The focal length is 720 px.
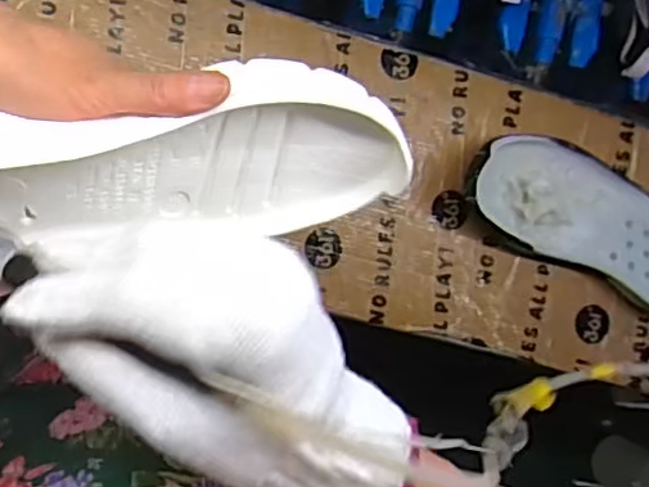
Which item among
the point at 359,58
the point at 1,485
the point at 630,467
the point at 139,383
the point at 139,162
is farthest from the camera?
the point at 630,467

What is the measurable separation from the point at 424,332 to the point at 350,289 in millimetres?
74

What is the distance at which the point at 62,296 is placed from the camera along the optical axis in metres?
0.240

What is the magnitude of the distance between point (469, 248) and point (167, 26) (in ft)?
1.034

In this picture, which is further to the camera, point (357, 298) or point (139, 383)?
point (357, 298)

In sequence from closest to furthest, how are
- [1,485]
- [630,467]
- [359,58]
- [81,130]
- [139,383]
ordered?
1. [139,383]
2. [81,130]
3. [1,485]
4. [359,58]
5. [630,467]

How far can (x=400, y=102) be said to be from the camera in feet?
2.021

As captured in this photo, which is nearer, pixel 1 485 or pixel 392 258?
pixel 1 485

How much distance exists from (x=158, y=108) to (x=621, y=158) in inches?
20.00

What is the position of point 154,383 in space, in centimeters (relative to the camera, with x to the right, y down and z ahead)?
(-5.9, 4.9, 24.9)

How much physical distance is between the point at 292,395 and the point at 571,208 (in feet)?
1.531

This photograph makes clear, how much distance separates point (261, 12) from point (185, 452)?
41.1cm

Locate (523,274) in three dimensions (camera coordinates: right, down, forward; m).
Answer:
(0.165, 0.024, 0.667)

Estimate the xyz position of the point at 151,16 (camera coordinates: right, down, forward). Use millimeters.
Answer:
(-136, -180, 544)

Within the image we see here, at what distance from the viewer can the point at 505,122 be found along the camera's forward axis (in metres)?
0.648

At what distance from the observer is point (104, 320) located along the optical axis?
0.231 m

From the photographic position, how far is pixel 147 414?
9.75 inches

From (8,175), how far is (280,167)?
0.131 m

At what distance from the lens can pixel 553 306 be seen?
0.678m

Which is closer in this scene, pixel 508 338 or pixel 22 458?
pixel 22 458

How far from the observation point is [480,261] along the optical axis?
654 millimetres

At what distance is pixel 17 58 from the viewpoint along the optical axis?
25.1 centimetres

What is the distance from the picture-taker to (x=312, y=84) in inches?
12.23
